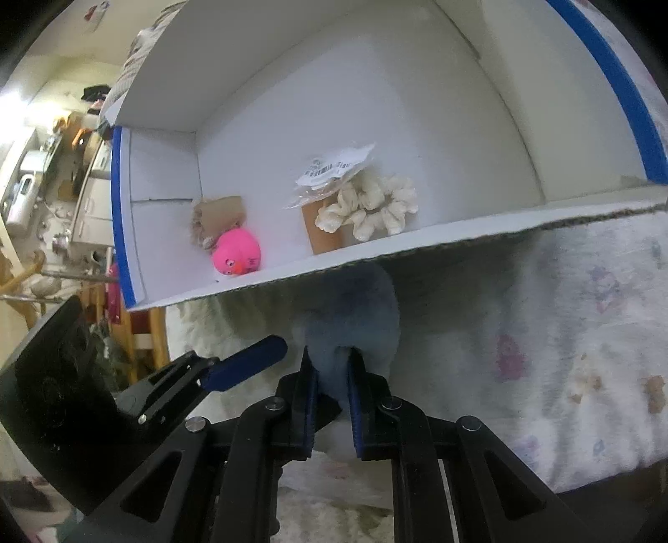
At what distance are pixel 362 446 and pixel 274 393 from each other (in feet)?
0.559

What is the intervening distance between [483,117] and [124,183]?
32.7 cm

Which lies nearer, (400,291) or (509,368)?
(509,368)

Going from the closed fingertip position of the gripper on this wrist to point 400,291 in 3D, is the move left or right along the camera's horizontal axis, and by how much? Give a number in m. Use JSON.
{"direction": "right", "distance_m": 0.042}

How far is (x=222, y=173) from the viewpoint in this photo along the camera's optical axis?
0.812 feet

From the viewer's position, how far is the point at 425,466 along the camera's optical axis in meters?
0.052

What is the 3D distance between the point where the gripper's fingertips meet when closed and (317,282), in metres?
0.076

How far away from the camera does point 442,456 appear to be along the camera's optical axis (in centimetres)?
6.4

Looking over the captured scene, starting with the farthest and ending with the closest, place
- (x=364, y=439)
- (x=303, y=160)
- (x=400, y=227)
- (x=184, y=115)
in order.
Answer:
(x=184, y=115)
(x=303, y=160)
(x=400, y=227)
(x=364, y=439)

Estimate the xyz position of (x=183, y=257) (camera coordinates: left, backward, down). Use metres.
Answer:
(0.168, -0.254, -0.037)

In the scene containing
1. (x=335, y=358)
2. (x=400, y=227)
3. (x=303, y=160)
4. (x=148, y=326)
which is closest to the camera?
(x=335, y=358)

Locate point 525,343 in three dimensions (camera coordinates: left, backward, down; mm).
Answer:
(-107, -110, 30)

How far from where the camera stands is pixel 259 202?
0.735ft

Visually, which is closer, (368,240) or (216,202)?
(368,240)

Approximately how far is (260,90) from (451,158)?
20.2 cm

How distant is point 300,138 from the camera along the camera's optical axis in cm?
18.6

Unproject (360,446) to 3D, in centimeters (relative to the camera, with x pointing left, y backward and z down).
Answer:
(-0.8, -6.5, 4.6)

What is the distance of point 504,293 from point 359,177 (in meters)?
0.110

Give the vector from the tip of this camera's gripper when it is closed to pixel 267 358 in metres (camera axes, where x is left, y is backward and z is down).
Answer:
(0.042, -0.027, 0.007)

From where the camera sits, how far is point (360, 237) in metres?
0.163

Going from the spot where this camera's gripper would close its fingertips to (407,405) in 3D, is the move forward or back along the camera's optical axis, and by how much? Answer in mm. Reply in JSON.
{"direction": "back", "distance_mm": 51}

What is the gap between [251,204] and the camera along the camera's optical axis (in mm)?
230

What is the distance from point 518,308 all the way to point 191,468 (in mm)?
160

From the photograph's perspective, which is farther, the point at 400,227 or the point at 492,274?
the point at 400,227

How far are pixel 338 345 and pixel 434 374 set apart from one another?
0.072 m

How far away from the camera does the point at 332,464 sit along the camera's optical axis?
6.88 inches

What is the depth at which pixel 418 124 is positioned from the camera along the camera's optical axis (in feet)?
0.450
